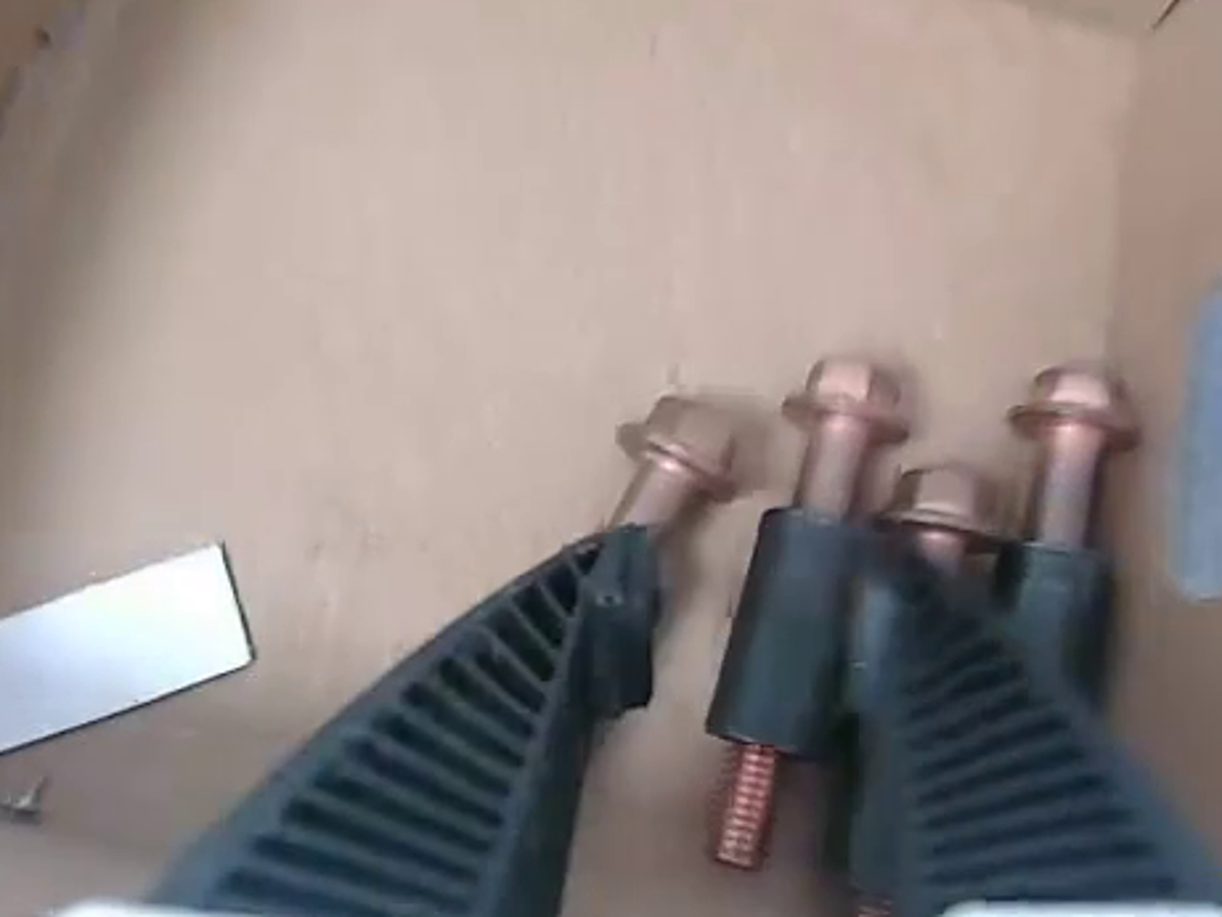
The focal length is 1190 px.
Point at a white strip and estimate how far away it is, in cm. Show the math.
Location: (59, 661)
Endpoints: (34, 607), (76, 729)
Span in pixels = √((76 − 34)² + (729 − 607)²) = 129 px
True span ≈ 1.8 cm
Distance = focal length × true span / span in pixels = 1190 × 1.8 / 129 = 16.6 cm
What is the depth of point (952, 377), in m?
0.20
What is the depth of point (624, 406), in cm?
19.1
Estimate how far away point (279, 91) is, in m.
0.19
